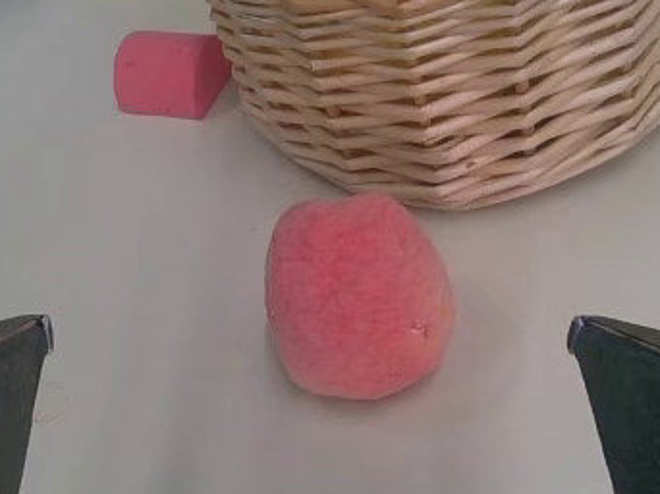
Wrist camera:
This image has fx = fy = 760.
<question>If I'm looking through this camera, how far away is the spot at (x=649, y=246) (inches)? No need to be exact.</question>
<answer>10 inches.</answer>
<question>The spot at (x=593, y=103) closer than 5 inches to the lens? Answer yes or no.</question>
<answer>No.</answer>
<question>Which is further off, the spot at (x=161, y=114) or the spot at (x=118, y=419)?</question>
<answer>The spot at (x=161, y=114).</answer>
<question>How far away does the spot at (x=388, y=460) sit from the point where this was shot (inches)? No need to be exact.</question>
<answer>9 inches.</answer>
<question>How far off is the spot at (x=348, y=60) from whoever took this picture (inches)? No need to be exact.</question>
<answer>9 inches.</answer>
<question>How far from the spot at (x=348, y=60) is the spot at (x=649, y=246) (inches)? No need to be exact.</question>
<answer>5 inches.</answer>
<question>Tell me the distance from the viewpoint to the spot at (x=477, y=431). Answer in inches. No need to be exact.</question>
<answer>9 inches.</answer>
